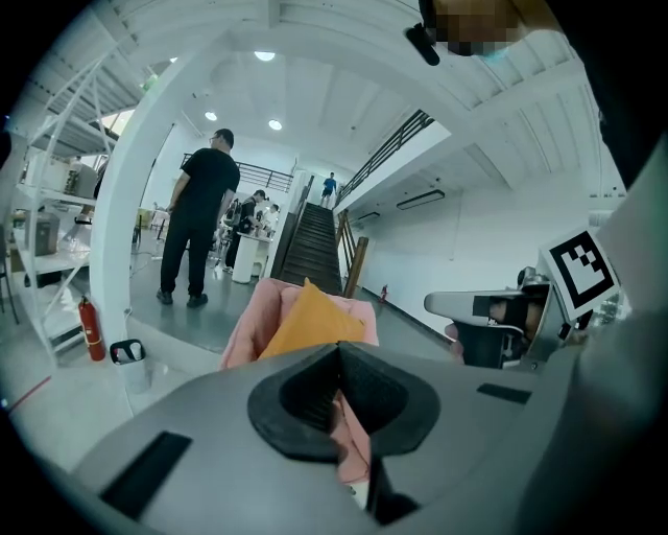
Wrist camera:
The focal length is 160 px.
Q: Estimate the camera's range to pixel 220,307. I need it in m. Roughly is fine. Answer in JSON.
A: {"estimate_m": 1.4}
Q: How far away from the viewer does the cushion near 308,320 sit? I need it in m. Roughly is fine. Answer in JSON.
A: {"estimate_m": 0.6}
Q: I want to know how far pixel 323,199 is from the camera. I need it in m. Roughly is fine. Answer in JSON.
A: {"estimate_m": 6.0}
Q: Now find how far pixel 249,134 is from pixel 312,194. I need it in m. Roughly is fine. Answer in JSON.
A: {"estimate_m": 3.6}
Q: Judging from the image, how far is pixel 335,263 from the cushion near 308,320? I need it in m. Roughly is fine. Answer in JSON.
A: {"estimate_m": 3.2}
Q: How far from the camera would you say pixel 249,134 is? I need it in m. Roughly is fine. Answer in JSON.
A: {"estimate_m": 4.6}
